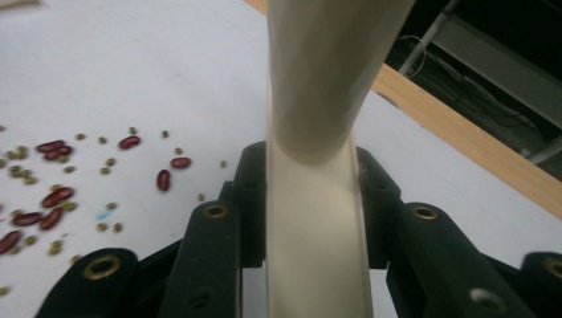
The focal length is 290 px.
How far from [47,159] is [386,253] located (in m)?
0.21

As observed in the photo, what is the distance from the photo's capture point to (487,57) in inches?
52.25

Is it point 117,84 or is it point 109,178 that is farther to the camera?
point 117,84

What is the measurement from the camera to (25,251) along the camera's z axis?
15.7 centimetres

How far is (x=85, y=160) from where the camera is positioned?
19.4cm

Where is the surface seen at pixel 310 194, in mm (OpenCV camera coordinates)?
(9, 10, 85)

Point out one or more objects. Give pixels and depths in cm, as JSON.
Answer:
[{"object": "brush handle", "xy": [317, 232], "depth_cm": 7.8}]

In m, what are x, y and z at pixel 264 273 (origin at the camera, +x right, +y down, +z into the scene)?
(-0.010, 0.073, 0.181)

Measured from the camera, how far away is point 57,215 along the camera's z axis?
6.71 inches

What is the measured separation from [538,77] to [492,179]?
1389 mm

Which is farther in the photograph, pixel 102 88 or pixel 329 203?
pixel 102 88

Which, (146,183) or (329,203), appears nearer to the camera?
(329,203)

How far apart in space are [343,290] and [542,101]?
5.626 feet

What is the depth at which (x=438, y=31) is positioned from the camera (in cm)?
138.1

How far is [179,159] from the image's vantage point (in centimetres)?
21.2

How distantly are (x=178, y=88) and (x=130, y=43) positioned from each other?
0.07 m

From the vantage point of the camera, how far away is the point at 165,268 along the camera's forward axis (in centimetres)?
6.7

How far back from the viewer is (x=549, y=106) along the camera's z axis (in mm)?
1285
